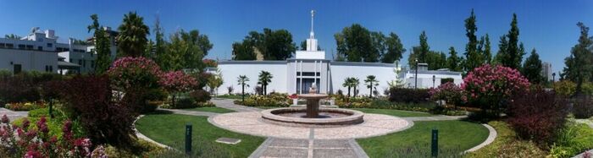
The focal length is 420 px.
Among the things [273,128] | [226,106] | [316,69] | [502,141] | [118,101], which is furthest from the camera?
[316,69]

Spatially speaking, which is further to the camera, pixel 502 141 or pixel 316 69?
pixel 316 69

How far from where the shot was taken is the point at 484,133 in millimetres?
15766

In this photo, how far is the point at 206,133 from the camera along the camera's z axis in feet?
48.5

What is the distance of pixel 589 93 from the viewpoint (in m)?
32.6

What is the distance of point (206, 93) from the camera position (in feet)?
96.6

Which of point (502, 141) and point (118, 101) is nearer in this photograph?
point (118, 101)

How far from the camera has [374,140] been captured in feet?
45.6

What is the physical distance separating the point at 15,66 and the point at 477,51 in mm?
45544

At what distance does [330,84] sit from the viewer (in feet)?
148

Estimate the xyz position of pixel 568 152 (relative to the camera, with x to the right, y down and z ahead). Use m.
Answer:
(7.52, 2.04, 11.50)

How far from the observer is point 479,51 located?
44906mm

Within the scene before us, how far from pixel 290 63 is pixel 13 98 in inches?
1009

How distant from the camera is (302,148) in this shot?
12.5 metres

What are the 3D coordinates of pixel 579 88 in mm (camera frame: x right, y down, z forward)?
(23014, 757, 33719)

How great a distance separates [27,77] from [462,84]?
26031 millimetres

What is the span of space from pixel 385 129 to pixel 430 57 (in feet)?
208

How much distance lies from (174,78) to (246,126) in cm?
1000

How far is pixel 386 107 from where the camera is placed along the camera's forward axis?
1164 inches

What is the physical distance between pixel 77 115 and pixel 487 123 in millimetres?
16637

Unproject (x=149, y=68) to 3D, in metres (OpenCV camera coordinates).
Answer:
(-7.97, -0.55, 22.50)

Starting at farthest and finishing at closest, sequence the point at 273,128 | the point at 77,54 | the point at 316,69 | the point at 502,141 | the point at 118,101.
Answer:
the point at 77,54
the point at 316,69
the point at 273,128
the point at 502,141
the point at 118,101

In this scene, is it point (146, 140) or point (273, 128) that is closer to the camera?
point (146, 140)
